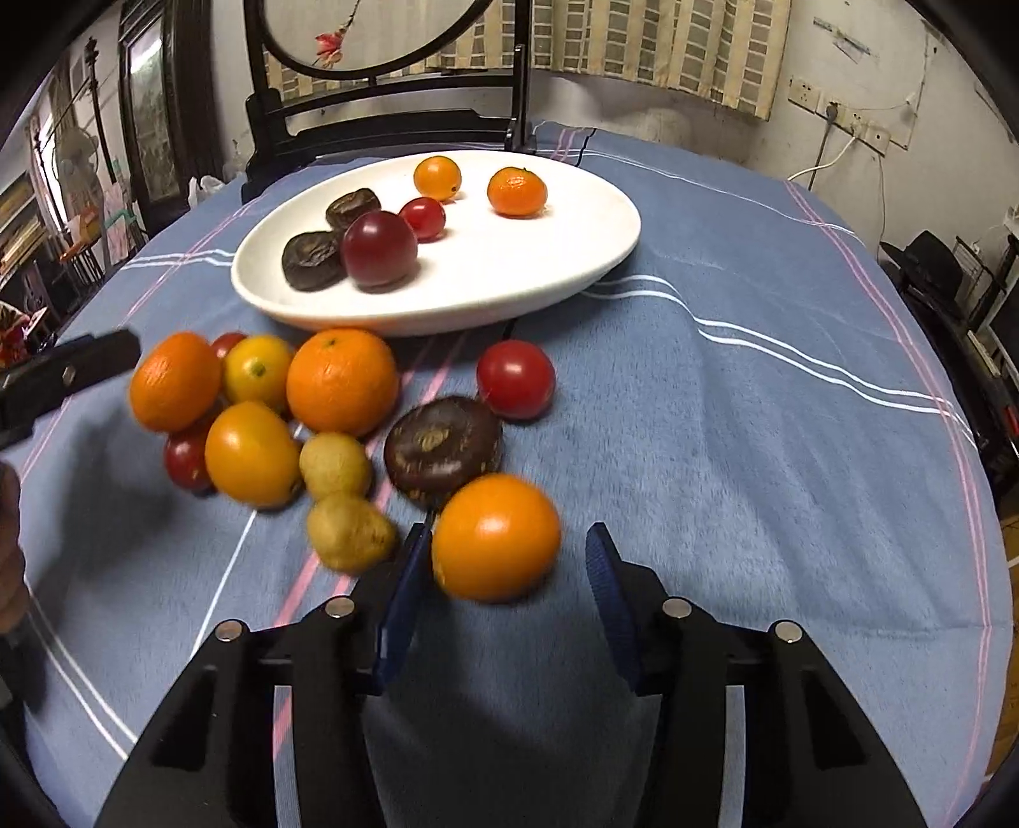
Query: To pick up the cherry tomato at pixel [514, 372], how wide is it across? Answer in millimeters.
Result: 29 mm
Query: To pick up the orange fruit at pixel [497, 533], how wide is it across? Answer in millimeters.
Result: 34 mm
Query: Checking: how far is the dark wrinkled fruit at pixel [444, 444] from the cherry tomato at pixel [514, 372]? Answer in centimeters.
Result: 3.7 cm
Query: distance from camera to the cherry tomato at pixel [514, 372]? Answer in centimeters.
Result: 14.0 cm
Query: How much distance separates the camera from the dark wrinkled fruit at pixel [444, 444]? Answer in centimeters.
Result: 12.7 cm
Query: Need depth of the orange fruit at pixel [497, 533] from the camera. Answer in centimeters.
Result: 9.9 cm
